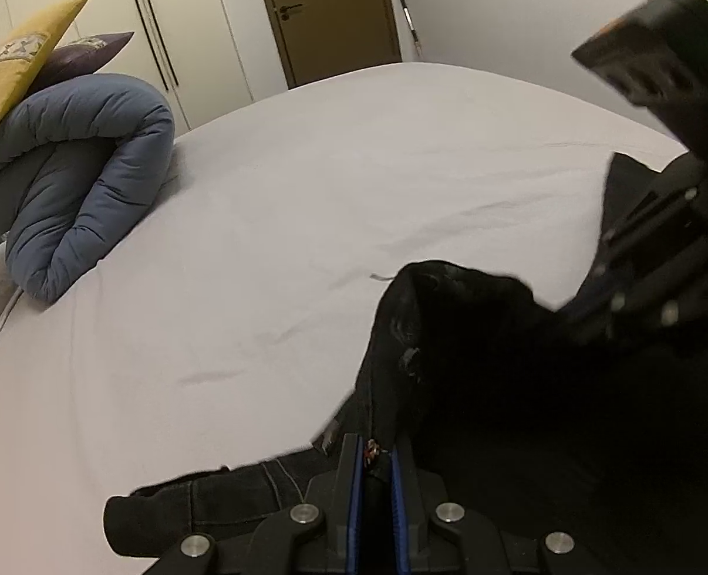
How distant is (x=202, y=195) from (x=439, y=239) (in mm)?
442

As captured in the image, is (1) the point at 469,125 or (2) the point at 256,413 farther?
(1) the point at 469,125

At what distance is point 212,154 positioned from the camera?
2.567 feet

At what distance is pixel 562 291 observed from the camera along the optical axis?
0.908ft

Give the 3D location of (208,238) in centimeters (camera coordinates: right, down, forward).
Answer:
(-19.8, -7.2, 46.7)

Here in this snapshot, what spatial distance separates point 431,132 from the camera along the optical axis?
1.915 feet

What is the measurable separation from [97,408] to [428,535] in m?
0.367

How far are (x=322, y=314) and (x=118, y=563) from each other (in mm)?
278

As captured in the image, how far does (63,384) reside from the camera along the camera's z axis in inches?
12.87

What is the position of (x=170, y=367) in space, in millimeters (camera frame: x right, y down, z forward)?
(-176, 70, 308)

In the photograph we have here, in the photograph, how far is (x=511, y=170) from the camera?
0.435 meters

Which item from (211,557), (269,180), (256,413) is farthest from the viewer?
(269,180)

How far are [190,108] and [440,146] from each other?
2162 millimetres

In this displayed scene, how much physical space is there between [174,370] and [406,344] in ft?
0.831

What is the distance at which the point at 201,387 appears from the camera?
0.283 metres

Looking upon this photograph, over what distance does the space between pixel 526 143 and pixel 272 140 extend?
0.516 metres

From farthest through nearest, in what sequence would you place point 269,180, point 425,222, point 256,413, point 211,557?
point 269,180 → point 425,222 → point 256,413 → point 211,557

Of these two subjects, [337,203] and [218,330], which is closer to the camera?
[218,330]

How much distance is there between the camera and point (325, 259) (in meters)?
0.372

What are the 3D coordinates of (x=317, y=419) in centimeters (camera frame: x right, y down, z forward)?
(-2.6, 9.2, 24.1)

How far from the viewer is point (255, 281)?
1.223 feet

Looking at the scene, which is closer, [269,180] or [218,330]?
[218,330]

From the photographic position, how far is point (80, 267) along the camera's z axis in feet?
1.704
